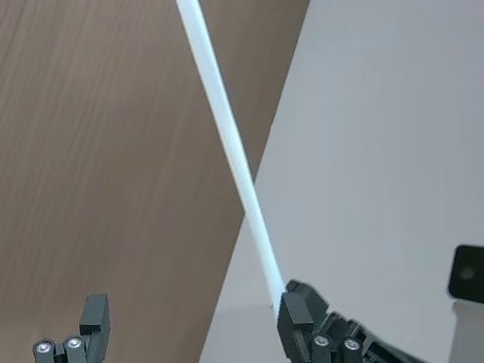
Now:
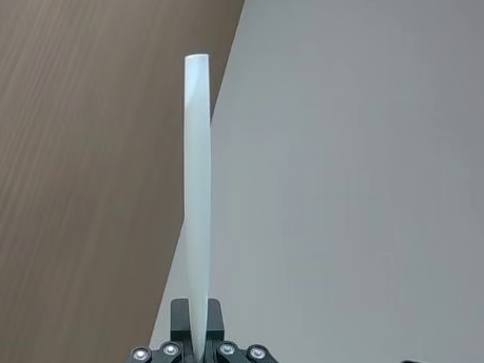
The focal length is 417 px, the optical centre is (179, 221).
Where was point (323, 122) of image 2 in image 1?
[417, 36]
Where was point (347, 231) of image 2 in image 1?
[436, 152]
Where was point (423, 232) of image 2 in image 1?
out of view
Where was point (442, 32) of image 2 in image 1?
out of view
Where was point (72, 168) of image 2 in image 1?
[150, 85]
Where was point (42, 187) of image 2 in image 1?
[123, 101]
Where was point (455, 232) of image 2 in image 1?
out of view
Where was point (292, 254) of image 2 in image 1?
[374, 178]
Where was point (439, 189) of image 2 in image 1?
out of view
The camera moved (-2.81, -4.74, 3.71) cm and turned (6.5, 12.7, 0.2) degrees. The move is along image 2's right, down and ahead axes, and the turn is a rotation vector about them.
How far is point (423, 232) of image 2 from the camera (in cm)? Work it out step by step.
Match in image 1: out of view, so can't triangulate
Depth ≈ 61.9 cm
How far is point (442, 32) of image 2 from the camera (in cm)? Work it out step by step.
Match in image 1: out of view, so can't triangulate
Depth ≈ 68.2 cm
